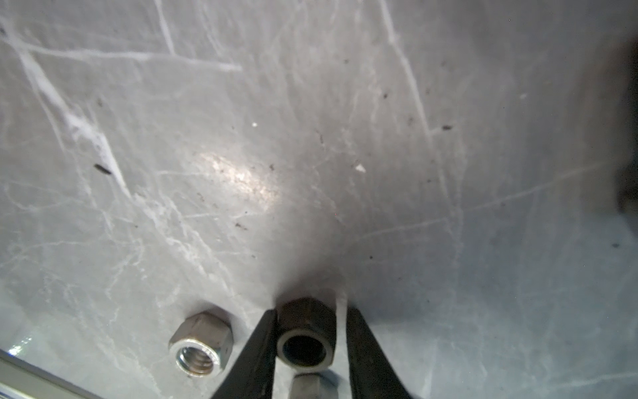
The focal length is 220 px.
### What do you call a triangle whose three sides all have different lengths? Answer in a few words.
A scalene triangle

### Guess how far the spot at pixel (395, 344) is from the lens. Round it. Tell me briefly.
4 inches, roughly.

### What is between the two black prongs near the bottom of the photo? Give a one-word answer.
Nut

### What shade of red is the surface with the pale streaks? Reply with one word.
Grey

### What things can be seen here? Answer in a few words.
Metal nuts, gripper fingers, a marbled surface

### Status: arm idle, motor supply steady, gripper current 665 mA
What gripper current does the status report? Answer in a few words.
665 mA

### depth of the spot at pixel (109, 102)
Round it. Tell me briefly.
It's roughly 3 inches from the lens.

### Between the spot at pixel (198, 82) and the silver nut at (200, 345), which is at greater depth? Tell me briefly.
The silver nut at (200, 345), by depth.

